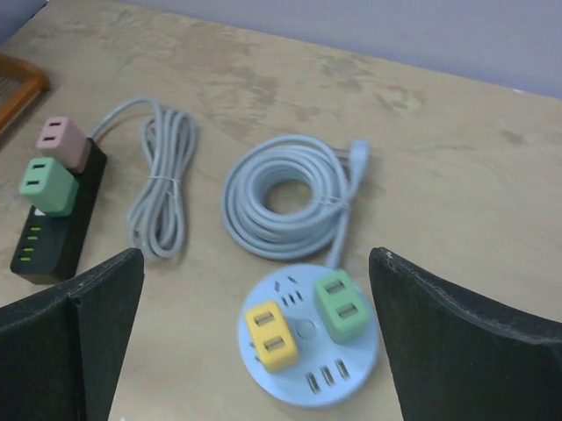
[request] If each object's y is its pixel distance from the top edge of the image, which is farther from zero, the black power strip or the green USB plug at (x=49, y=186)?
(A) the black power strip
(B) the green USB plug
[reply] (A) the black power strip
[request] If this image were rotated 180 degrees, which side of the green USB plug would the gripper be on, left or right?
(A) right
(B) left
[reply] (B) left
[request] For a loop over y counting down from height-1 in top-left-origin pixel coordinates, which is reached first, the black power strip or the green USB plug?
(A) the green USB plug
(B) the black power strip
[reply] (B) the black power strip
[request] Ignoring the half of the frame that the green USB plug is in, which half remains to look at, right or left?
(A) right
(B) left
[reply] (A) right
